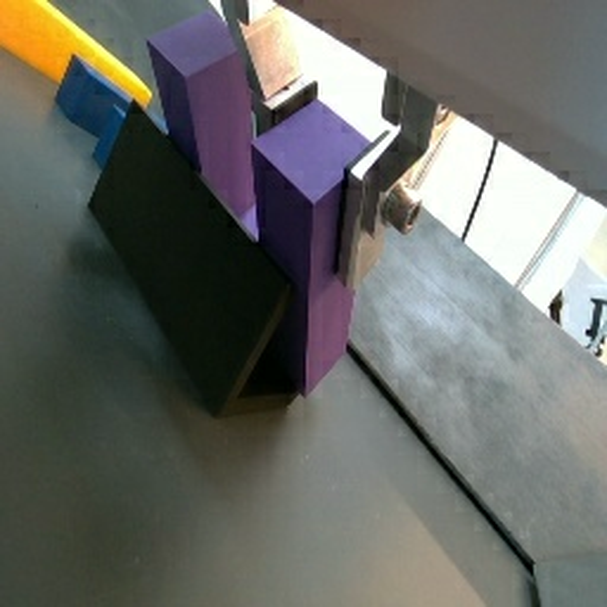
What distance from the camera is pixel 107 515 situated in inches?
3.38

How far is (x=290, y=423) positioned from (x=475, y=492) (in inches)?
8.07

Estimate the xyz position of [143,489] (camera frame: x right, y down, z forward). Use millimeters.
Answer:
(-40, 36, 97)

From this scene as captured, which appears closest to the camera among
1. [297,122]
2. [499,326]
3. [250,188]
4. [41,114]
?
[297,122]

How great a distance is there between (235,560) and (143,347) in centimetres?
7.1

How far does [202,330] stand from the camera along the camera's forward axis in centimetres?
14.9

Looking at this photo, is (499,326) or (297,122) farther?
(499,326)

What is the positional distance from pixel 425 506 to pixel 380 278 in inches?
8.38

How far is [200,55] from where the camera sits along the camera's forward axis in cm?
14.5

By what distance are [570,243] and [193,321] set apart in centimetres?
53.4

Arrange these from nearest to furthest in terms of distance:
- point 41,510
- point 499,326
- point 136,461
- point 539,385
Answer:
point 41,510 < point 136,461 < point 539,385 < point 499,326

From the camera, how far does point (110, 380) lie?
0.117 m

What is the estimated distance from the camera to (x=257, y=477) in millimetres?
134

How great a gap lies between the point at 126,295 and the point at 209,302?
0.131 feet

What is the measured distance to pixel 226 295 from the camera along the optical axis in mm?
145

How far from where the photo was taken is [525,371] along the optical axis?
0.363m

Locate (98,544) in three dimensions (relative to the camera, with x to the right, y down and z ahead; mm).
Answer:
(-43, 39, 80)

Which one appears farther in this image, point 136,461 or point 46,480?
point 136,461

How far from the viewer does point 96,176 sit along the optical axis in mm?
230

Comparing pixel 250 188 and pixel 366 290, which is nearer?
pixel 250 188

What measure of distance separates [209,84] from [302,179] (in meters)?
0.064

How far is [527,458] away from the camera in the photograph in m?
0.319

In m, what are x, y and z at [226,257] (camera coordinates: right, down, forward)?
(-0.028, -0.014, 0.146)
